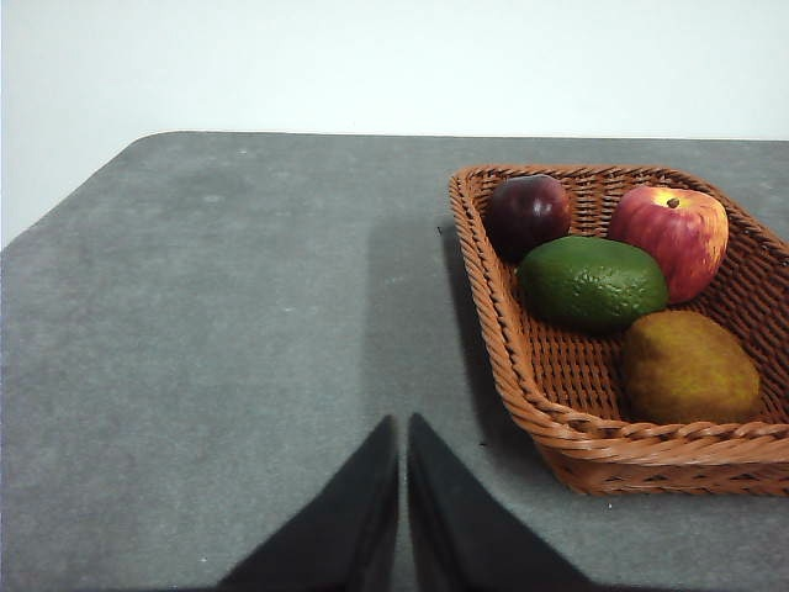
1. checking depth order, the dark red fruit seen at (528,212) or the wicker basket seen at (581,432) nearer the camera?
wicker basket
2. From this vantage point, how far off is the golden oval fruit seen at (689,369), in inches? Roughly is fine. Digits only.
10
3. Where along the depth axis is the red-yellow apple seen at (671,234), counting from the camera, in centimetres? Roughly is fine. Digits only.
34
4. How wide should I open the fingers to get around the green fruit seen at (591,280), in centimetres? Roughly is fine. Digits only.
6
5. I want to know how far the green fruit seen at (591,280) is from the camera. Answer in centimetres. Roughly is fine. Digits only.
32
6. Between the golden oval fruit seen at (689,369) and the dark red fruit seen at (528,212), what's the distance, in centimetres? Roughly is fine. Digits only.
16
